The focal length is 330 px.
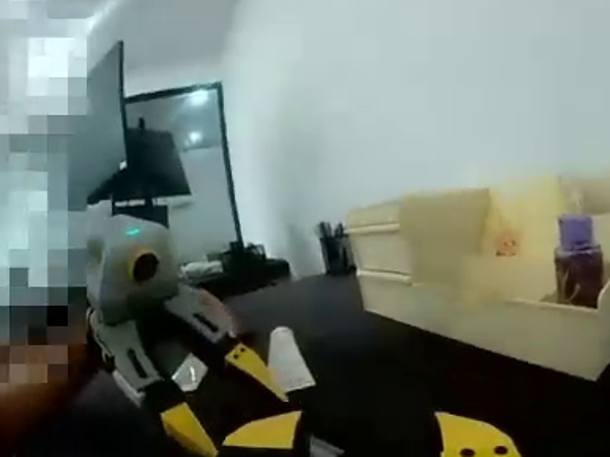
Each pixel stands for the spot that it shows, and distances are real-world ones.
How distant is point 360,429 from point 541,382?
0.132 m

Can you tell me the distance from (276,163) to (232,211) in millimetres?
1294

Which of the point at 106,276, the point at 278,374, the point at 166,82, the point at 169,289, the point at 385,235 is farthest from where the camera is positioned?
the point at 166,82

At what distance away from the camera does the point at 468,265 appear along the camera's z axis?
34.0 centimetres

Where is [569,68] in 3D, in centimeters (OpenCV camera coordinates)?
(30.8, -21.4, 27.8)

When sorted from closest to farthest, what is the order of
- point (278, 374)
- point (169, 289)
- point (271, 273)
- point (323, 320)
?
point (169, 289) < point (278, 374) < point (323, 320) < point (271, 273)

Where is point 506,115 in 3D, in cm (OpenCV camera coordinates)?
(27.7, -17.1, 39.2)

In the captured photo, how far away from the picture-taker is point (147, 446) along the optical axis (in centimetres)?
20.0

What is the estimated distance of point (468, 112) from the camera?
0.457 m

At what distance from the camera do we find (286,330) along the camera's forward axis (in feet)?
1.208

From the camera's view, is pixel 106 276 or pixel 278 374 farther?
pixel 278 374

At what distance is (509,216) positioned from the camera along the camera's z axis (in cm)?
32.9

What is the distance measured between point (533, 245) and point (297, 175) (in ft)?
3.322

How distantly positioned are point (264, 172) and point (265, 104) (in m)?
0.354

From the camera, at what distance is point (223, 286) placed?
1459 mm

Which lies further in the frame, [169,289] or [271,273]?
[271,273]

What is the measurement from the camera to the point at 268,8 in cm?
128.0

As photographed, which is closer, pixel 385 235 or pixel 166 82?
pixel 385 235

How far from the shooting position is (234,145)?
2384 millimetres

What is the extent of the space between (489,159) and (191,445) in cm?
50.3

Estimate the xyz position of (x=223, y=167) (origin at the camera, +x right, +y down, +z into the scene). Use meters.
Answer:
(-0.679, -0.497, 2.641)

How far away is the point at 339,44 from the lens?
79.2 cm

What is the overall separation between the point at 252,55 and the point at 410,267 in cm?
162.4
